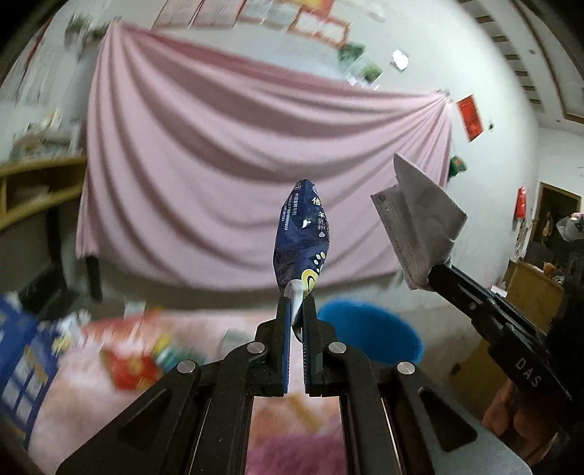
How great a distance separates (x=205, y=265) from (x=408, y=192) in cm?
83.6

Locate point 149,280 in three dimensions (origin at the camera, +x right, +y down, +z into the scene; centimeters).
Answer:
(-68.7, 16.4, 90.6)

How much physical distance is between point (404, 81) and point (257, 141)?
925 mm

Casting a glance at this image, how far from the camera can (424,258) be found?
13.5cm

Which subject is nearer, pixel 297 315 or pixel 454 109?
pixel 297 315

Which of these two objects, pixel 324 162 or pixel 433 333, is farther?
pixel 433 333

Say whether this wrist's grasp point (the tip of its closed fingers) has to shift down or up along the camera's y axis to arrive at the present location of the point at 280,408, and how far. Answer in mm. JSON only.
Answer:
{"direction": "down", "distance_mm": 148}

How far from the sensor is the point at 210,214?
2.685 ft

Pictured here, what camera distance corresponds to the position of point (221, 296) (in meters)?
1.04

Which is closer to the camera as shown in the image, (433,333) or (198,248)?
(198,248)

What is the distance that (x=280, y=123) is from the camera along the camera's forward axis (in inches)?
31.45

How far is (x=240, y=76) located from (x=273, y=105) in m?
0.19

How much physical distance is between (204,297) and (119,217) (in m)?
0.56

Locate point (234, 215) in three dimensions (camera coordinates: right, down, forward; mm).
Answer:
(-232, -120, 858)

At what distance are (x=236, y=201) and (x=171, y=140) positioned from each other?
363 millimetres

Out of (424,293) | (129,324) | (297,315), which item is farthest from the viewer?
(424,293)

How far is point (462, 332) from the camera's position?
1279 millimetres

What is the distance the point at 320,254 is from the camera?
0.491 ft

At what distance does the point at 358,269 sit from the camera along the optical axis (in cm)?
109.6

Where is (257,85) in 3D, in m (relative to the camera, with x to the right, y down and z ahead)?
(-0.141, -0.627, 0.705)

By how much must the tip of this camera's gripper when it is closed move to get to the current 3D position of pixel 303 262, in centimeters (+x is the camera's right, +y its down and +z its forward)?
(0.6, -2.4, 0.9)

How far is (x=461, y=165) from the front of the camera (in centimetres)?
105.0

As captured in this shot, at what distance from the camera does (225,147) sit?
0.76 meters

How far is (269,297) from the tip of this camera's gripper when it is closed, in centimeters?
101.8

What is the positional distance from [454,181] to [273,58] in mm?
1340

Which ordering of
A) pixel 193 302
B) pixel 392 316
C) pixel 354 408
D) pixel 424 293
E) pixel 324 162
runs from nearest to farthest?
pixel 354 408 < pixel 392 316 < pixel 324 162 < pixel 193 302 < pixel 424 293

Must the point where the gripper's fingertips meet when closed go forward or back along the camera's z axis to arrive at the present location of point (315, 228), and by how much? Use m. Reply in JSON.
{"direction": "forward", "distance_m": 0.035}
